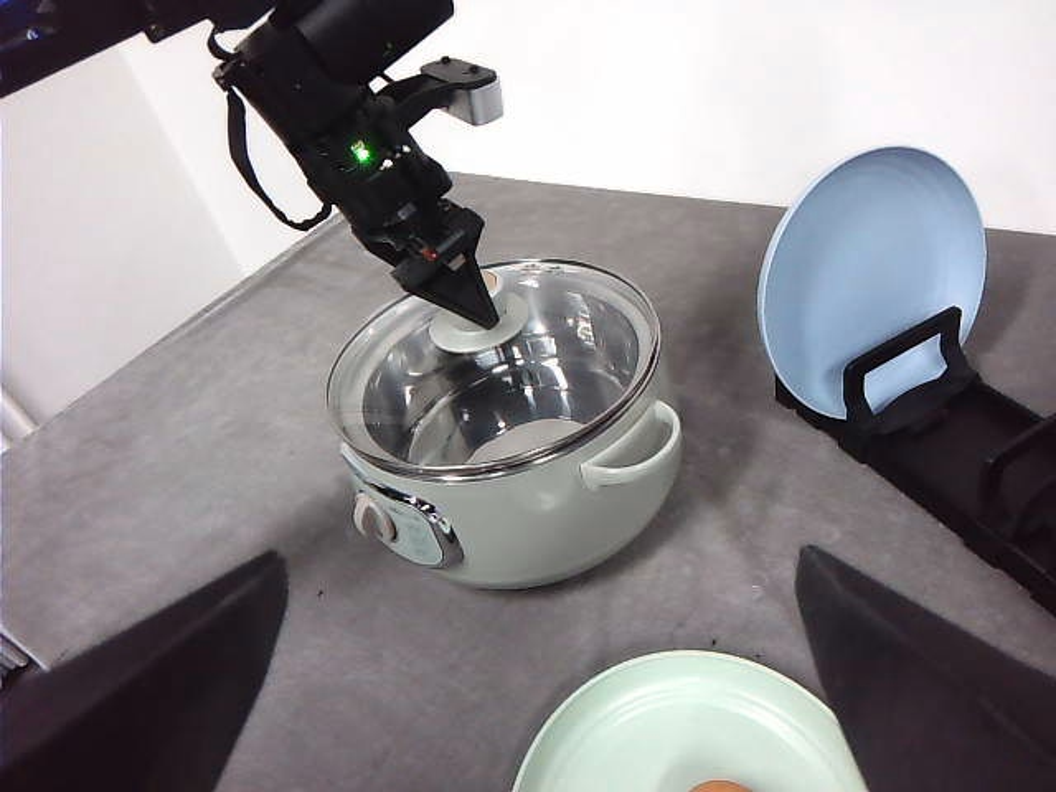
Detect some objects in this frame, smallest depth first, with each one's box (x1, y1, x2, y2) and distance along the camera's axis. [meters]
1. light green plate: [513, 652, 866, 792]; 0.442 m
2. white electric cooking pot: [327, 259, 681, 587]; 0.451 m
3. black dish rack: [776, 307, 1056, 615]; 0.530 m
4. light blue plate: [757, 147, 987, 419]; 0.568 m

